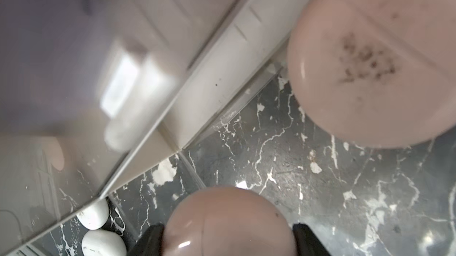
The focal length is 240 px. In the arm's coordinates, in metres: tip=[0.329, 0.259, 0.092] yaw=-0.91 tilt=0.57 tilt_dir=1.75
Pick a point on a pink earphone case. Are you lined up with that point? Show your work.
Pink earphone case: at (227, 250)
Where the gripper would land: (230, 235)
Gap right in the picture: about 0.008 m
Gap up in the picture: about 0.010 m (measured in the arm's xy plane; from this camera angle, the point appears below the landing spot)
Picture right, in the arm's axes = (cos(yaw), sin(yaw)) = (cos(-0.91), sin(-0.91)) = (0.614, -0.790)
Picture up, in the arm's axes = (-sin(yaw), cos(yaw)) = (0.790, 0.614)
Move = gap right * picture right + gap up * picture up = 0.008 * (0.614, -0.790) + 0.010 * (0.790, 0.614) = (0.013, 0.000) m
Goal = tip + move = (0.329, 0.259) + (0.013, 0.000) = (0.342, 0.259) m
Distance to move = sqrt(0.013^2 + 0.000^2) = 0.013 m
Lined up (within 0.02 m)? 0.013 < 0.02, so yes
